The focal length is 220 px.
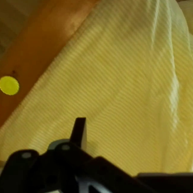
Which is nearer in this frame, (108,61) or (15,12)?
(108,61)

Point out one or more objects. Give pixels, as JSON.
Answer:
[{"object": "yellow ring", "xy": [9, 85]}]

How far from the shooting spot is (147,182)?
92mm

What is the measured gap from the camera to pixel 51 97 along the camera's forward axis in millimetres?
498

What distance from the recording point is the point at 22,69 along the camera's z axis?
36.3cm

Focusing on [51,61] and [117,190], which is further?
[51,61]

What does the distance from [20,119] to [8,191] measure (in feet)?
1.530

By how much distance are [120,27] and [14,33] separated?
970mm

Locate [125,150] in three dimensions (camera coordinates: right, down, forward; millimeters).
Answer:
(75, 138, 555)

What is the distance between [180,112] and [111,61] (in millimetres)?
180

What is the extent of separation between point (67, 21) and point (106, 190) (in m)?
0.290

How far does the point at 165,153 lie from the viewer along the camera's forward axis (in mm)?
492

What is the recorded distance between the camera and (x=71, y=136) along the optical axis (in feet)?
0.427

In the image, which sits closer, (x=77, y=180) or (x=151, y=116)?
(x=77, y=180)

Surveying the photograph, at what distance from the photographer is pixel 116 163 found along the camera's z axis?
22.75 inches

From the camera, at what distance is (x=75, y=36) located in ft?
1.455

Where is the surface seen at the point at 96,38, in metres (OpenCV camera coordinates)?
(0.000, -0.117, 0.438)

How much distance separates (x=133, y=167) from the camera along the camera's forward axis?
578mm
